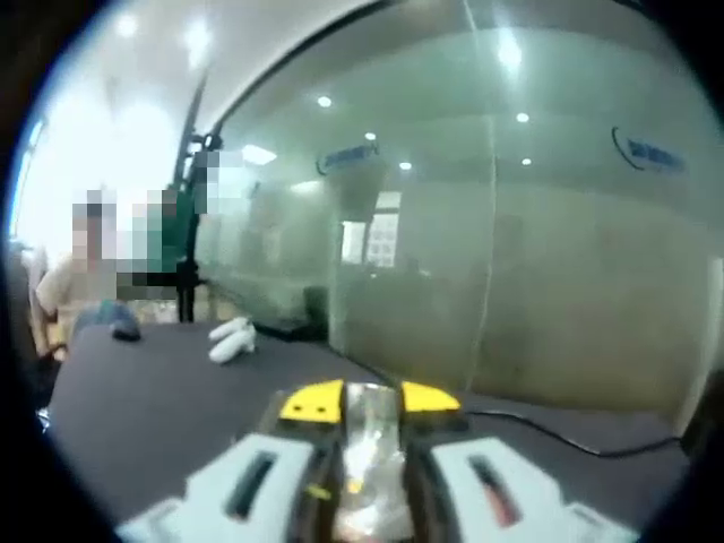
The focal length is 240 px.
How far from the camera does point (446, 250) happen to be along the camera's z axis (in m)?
0.467

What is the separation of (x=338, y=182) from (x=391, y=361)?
507 mm

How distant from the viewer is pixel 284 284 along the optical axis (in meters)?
0.811

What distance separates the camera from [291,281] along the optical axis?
784 mm

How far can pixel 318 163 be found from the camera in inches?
27.83

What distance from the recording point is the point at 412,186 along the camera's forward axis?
1.674 feet

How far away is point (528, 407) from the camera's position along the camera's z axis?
1.011 feet

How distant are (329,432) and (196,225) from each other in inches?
35.90

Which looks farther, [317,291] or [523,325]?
[317,291]

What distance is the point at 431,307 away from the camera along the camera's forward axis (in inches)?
19.21

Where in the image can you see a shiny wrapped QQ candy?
(368, 447)

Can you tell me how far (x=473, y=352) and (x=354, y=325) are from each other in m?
0.317

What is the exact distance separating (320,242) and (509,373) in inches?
23.57

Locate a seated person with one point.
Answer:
(68, 294)

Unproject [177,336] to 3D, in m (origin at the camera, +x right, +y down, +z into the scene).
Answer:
(-0.508, 0.160, 0.447)

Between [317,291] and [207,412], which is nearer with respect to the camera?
[207,412]

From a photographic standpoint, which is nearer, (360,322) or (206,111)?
(360,322)

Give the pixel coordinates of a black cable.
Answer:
(569, 441)

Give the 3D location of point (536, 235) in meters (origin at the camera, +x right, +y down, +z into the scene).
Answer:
(0.300, -0.071, 0.356)

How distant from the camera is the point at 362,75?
0.605 meters
